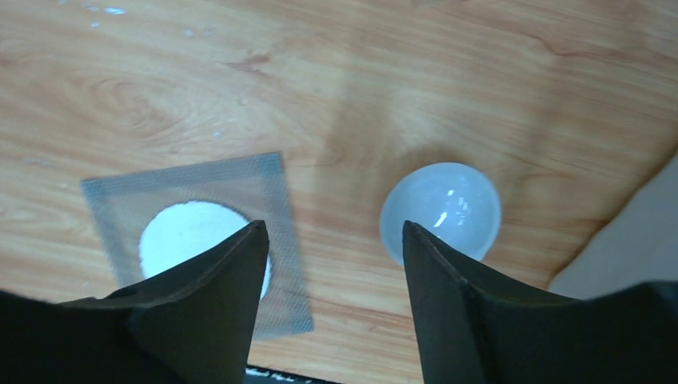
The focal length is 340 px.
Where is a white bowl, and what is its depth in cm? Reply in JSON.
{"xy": [445, 198], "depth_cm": 18.6}
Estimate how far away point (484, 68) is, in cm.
18.1
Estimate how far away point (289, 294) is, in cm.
22.2
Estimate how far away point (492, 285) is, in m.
0.08
